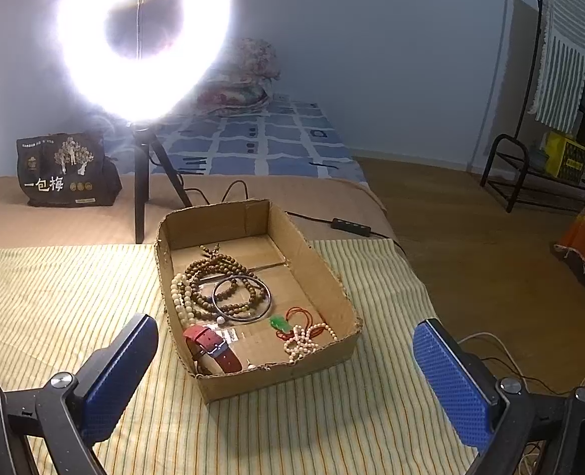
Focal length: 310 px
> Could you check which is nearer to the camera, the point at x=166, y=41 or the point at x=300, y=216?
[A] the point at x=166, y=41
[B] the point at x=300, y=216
A
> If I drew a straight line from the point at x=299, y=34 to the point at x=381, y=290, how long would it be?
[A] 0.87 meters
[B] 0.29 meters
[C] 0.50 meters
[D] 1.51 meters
D
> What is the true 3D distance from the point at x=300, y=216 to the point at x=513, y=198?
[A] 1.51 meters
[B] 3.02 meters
A
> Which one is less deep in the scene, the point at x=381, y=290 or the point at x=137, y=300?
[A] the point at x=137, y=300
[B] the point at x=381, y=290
A
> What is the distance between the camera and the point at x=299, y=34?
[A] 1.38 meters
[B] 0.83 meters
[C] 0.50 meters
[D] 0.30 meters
A
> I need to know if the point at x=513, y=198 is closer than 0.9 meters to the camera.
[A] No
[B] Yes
A
